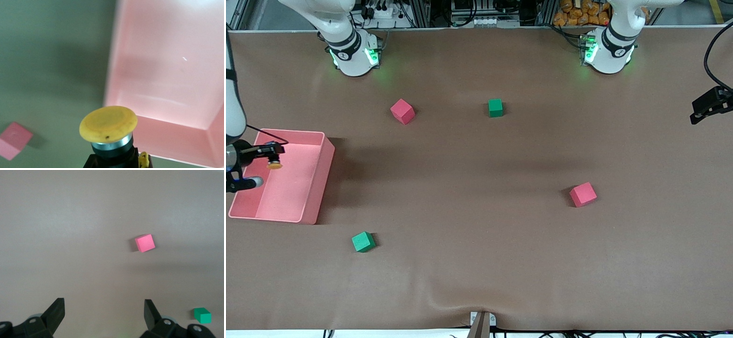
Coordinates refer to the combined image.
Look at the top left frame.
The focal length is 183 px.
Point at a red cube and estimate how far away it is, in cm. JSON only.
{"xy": [10, 139], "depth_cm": 43.9}
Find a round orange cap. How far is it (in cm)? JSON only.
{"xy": [109, 123], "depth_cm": 12.0}
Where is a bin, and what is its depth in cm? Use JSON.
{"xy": [192, 82], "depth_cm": 36.0}
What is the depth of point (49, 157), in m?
0.541
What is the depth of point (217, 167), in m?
0.341
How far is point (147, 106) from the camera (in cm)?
40.4
